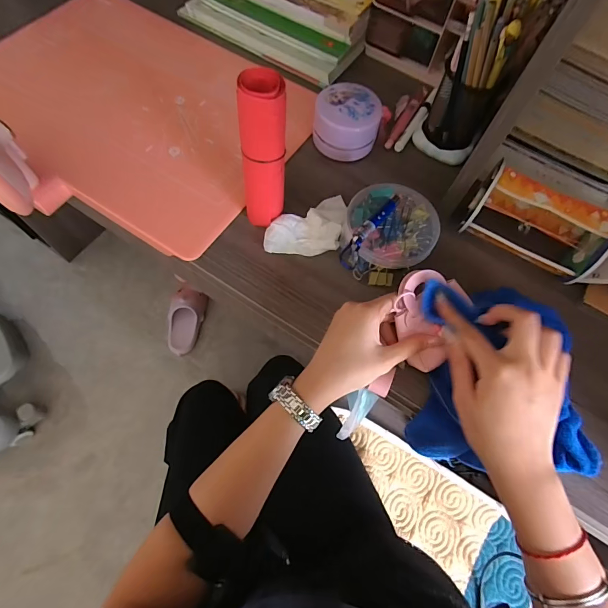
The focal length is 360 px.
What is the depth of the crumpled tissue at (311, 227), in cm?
41.9
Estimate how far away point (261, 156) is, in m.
0.337
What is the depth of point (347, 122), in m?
0.436
